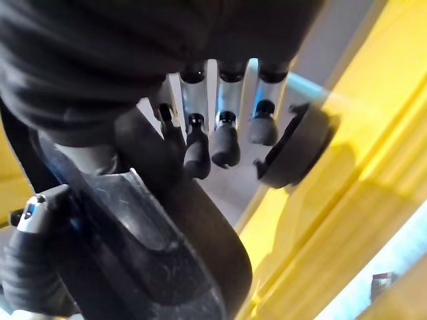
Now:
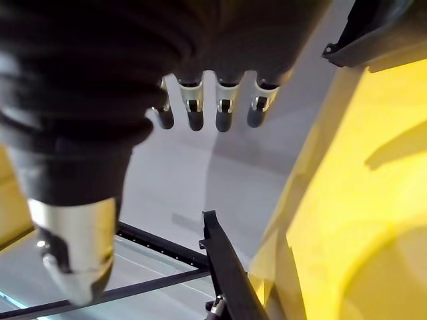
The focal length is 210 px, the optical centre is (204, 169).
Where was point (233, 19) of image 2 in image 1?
on the gripper
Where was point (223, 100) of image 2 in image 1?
on the gripper
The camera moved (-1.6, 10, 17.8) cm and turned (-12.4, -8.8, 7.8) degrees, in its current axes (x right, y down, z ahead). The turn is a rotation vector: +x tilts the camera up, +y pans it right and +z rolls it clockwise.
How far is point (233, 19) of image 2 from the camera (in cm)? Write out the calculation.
Match in image 1: it moves with the camera, so can't triangulate
Estimated depth ≈ 6.8 cm
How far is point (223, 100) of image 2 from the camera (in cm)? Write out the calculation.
Match in image 1: it moves with the camera, so can't triangulate
Estimated depth ≈ 14.7 cm
